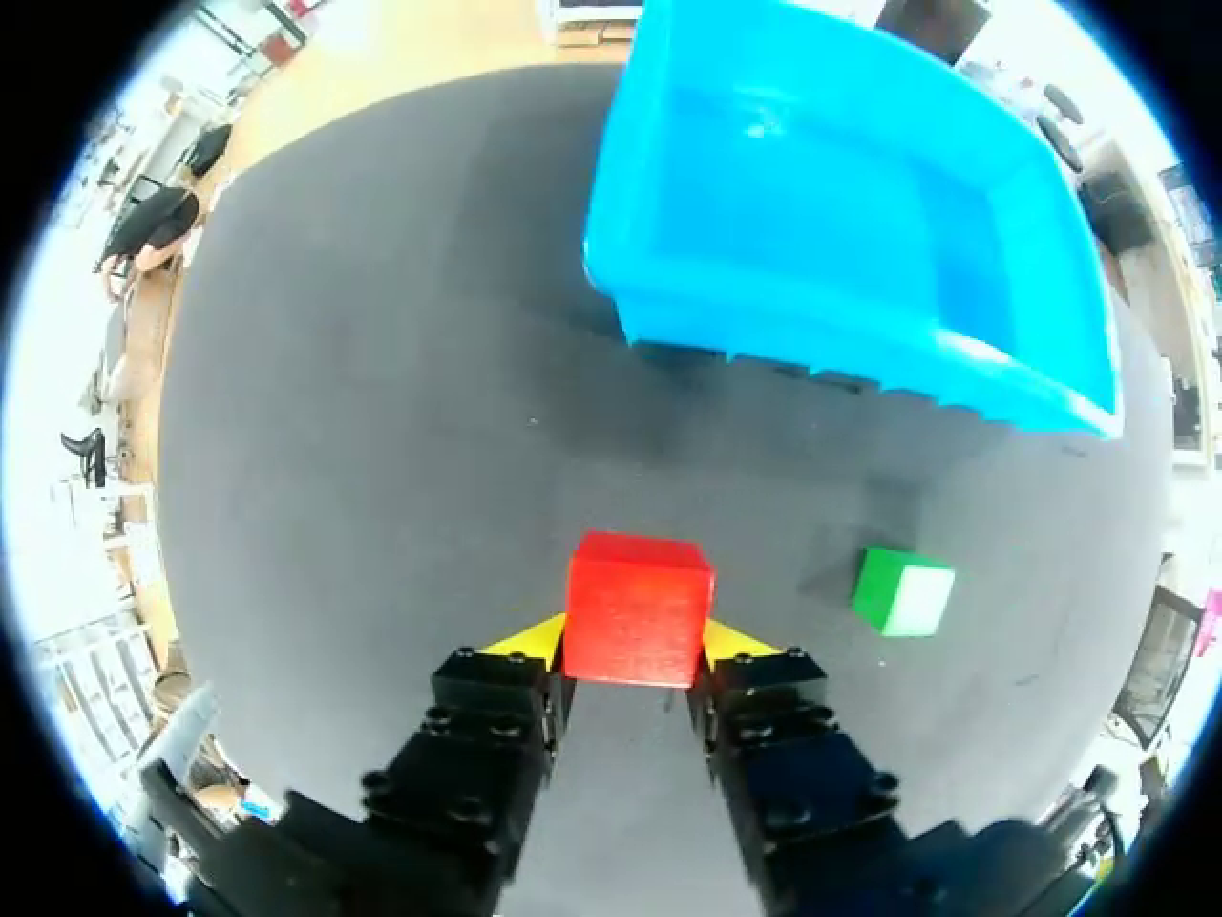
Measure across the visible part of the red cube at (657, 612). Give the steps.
Physical size: about 3.1 cm
Edge pixels: (567, 602), (708, 618)
Size in pixels = sqrt((708 - 567)^2 + (618 - 602)^2) = 142 px
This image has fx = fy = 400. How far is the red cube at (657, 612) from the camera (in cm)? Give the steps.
Distance from the camera = focal length * physical size / size in pixels = 400 * 3.1 / 142 = 8.7 cm
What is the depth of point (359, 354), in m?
0.152
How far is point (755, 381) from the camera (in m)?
0.144
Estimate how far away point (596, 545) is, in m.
0.096
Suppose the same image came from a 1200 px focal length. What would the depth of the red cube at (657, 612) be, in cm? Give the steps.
Distance from the camera = focal length * physical size / size in pixels = 1200 * 3.1 / 142 = 26.2 cm
